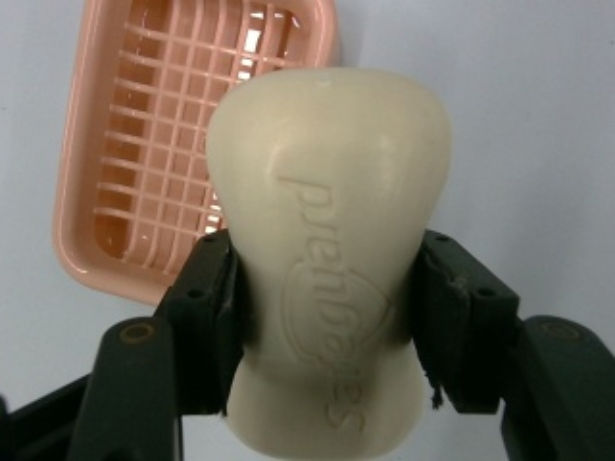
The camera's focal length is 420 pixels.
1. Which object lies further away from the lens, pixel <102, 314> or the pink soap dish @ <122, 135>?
Pixel <102, 314>
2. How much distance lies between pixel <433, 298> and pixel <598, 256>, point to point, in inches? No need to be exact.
Around 5 inches
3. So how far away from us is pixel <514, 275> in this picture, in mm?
Around 170 millimetres
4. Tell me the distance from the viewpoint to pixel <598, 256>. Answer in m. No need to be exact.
Around 0.17 metres
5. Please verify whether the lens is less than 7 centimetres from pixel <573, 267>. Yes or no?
No
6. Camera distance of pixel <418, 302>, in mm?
Around 90 millimetres
